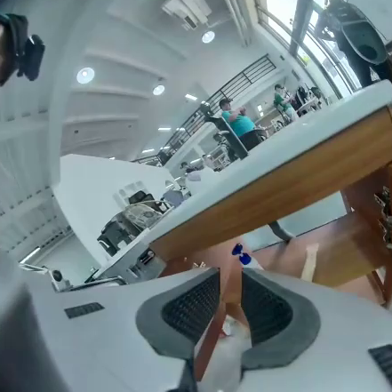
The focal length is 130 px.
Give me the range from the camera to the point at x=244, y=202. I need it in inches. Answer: I'd estimate 7.5in.
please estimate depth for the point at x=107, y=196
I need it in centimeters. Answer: It's roughly 360.1cm from the lens.
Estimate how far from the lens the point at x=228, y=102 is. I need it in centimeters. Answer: Maybe 231.4cm.
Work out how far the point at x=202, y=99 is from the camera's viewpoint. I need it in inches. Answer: Estimated at 225.4in.
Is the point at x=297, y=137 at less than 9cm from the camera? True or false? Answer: False.
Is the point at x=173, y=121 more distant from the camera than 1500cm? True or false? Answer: False.
